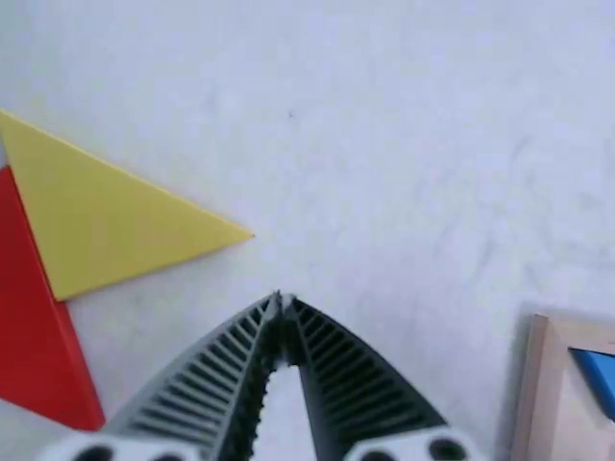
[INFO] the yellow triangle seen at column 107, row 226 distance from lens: 0.137 m
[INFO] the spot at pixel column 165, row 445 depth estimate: 0.077 m
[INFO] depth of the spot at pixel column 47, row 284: 0.136 m
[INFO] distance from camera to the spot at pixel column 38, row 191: 0.135 m
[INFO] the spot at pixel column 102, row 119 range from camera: 0.144 m
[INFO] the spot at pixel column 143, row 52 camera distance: 0.144 m
